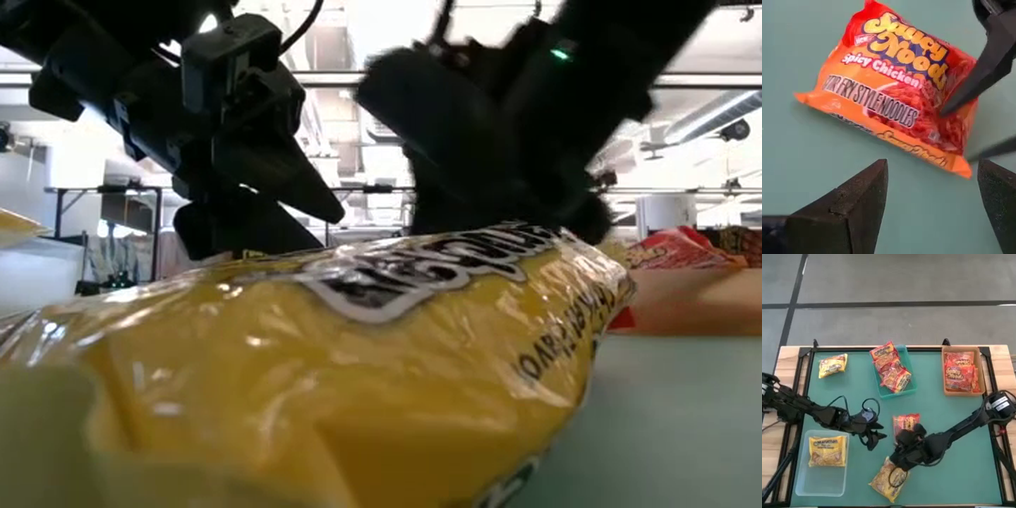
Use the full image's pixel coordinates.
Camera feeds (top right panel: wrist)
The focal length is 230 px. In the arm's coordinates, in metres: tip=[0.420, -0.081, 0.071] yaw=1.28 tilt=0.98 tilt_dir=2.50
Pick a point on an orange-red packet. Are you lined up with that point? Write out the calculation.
Orange-red packet: at (950, 99)
Going straight down, the gripper lands at: (883, 200)
Offset right in the picture ≈ 0.032 m
Offset up in the picture ≈ 0.071 m
Picture right, in the arm's axes = (cos(yaw), sin(yaw)) = (cos(1.28), sin(1.28)) = (0.287, 0.958)
Picture up, in the arm's axes = (-sin(yaw), cos(yaw)) = (-0.958, 0.287)
Move = offset right × picture right + offset up × picture up = 0.032 × (0.287, 0.958) + 0.071 × (-0.958, 0.287) = (-0.059, 0.051) m
Target = tip + move = (0.420, -0.081) + (-0.059, 0.051) = (0.361, -0.030) m
Distance to move = √((-0.059)² + 0.051²) = 0.078 m
Lined up (within 0.02 m)? 0.078 ≥ 0.02, so no
